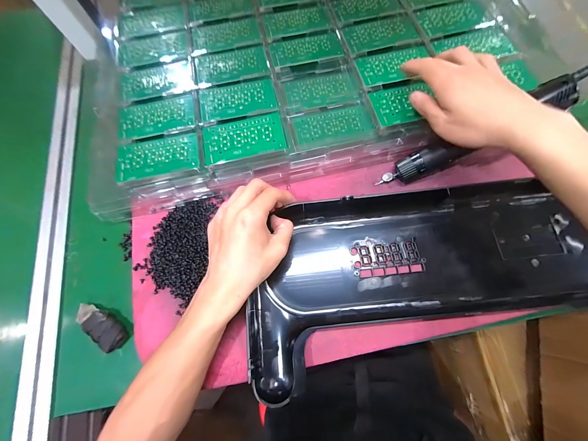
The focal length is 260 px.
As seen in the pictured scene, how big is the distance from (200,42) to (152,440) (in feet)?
1.71

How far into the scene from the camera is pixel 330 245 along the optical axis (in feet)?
1.07

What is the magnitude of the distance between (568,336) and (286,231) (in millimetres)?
520

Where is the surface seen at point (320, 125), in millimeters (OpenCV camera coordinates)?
(38, -134, 363)

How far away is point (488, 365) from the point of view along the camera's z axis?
0.49 meters

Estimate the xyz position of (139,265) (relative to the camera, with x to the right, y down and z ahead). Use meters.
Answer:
(-0.200, 0.059, 0.333)

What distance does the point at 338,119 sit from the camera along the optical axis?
14.37 inches

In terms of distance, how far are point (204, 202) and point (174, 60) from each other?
232 mm

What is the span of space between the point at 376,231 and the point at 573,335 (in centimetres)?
40.3

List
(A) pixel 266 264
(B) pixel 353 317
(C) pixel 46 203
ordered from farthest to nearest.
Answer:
(C) pixel 46 203, (B) pixel 353 317, (A) pixel 266 264

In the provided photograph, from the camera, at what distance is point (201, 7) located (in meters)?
0.43

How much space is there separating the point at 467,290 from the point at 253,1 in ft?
1.76

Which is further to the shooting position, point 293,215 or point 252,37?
point 252,37

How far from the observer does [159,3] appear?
0.43m

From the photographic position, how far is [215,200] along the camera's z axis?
0.36 meters

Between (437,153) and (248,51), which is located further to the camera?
(248,51)

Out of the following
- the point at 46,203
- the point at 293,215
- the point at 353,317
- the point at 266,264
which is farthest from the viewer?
the point at 46,203

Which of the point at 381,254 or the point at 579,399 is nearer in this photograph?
the point at 381,254

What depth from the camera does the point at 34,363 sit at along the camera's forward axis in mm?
317

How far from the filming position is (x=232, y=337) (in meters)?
0.30

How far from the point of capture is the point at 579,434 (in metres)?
0.40

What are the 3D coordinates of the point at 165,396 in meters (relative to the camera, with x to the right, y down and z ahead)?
(-0.123, 0.169, 0.246)

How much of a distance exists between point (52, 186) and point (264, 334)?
39.1cm
